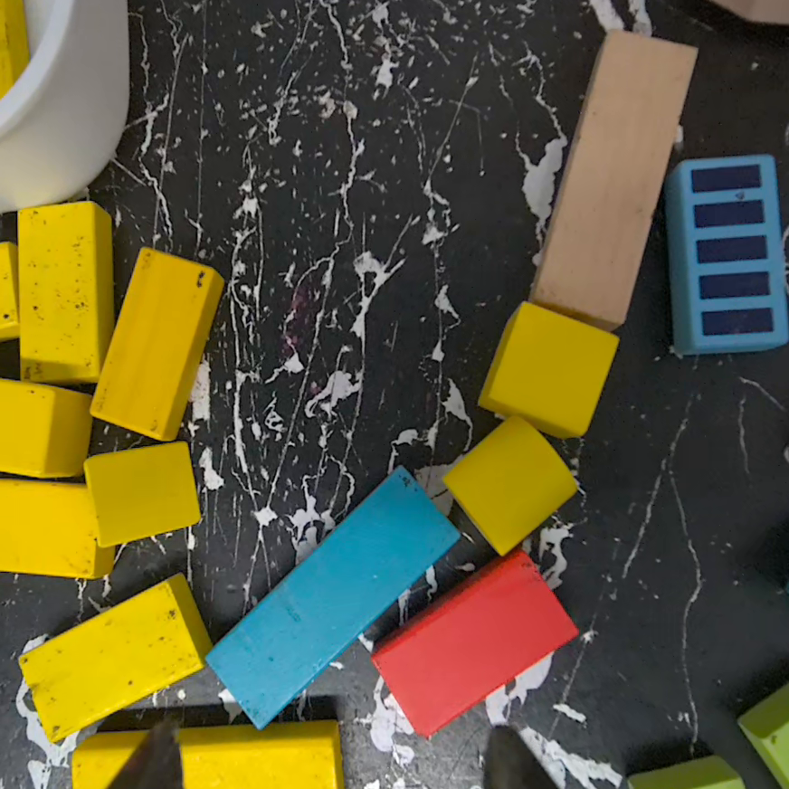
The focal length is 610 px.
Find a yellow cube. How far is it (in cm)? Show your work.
Position in the image: (556, 356)
Edges: (495, 352), (601, 392)
Apparent size = √((601 - 495)² + (392 - 352)²) = 113 px
Real size ≈ 3.3 cm
Distance = focal length · real size / apparent size = 610 · 3.3 / 113 = 17.8 cm
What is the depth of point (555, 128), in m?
0.22
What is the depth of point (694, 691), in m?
0.20
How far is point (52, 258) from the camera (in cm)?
22.0
